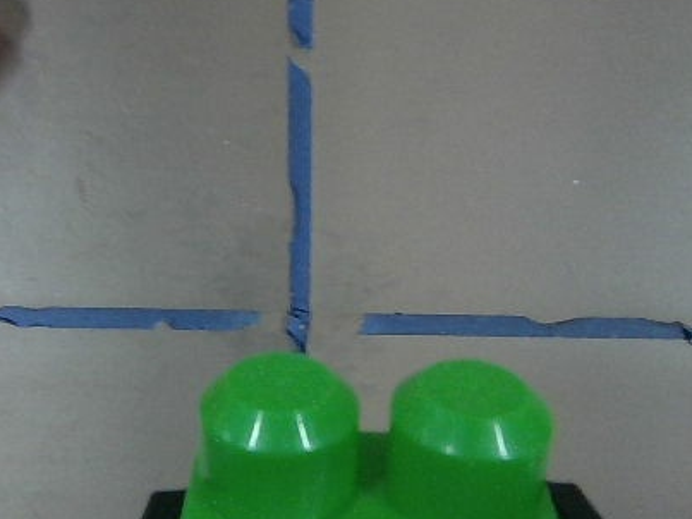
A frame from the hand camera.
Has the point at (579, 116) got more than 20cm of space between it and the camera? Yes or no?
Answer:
yes
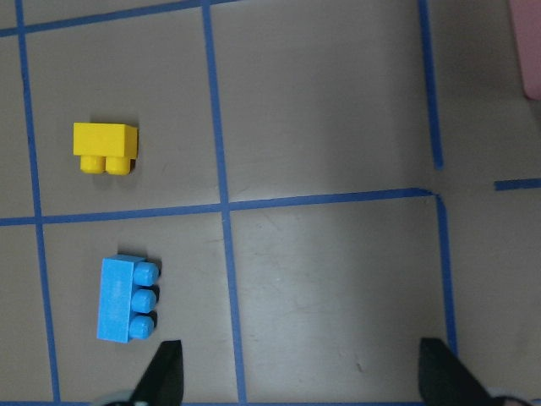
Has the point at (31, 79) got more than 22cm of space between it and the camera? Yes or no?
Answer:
yes
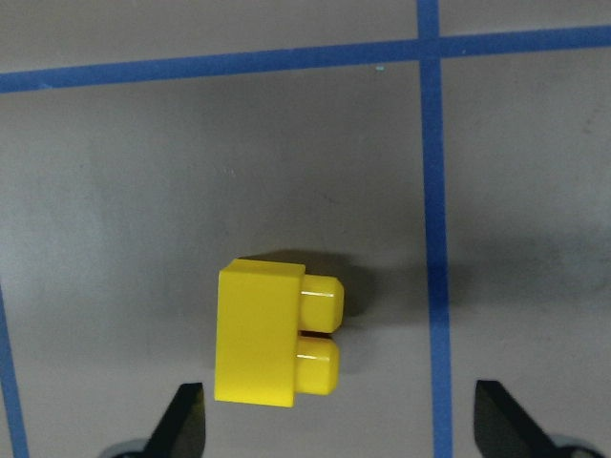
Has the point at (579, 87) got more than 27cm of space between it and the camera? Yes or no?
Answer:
no
